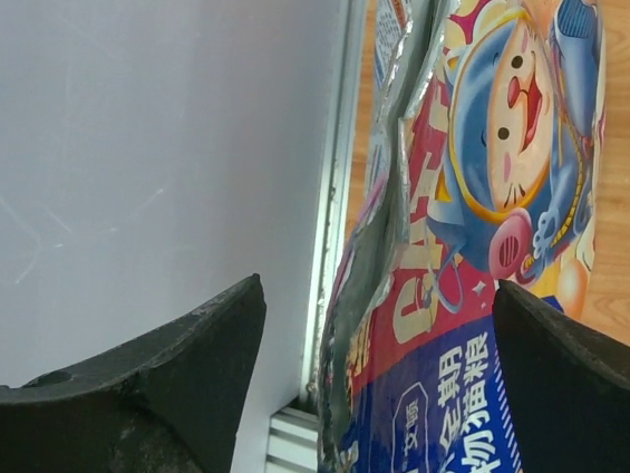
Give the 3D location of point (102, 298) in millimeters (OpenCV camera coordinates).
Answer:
(-122, 36, 299)

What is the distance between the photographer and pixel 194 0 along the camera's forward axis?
1.046ft

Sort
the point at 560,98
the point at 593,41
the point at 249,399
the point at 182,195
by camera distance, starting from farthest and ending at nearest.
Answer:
the point at 249,399, the point at 182,195, the point at 593,41, the point at 560,98

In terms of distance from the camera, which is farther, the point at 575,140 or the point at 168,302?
the point at 168,302

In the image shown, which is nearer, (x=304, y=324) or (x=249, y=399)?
(x=249, y=399)

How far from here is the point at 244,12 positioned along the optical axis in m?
0.360

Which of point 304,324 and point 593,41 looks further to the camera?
point 304,324

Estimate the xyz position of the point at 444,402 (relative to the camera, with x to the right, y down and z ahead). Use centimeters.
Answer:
(4.7, 6.1, 17.2)

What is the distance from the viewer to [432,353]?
0.164 metres

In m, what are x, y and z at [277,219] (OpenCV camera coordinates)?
(-0.032, -0.016, 0.443)

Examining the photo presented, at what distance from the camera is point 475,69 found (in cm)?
15.9

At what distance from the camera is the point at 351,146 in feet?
1.445

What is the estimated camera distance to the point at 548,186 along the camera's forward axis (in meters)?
0.208

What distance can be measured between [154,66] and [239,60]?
80mm

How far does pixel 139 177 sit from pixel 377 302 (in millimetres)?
231

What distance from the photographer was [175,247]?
343 mm

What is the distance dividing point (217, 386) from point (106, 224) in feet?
0.687

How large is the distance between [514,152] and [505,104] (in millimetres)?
21

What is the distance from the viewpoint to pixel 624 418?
0.065 m

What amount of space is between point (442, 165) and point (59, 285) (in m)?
0.217

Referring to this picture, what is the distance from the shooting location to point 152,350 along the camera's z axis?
93 millimetres

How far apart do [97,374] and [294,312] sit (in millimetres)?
423

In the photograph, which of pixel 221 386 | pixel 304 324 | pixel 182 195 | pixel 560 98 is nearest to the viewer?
pixel 221 386
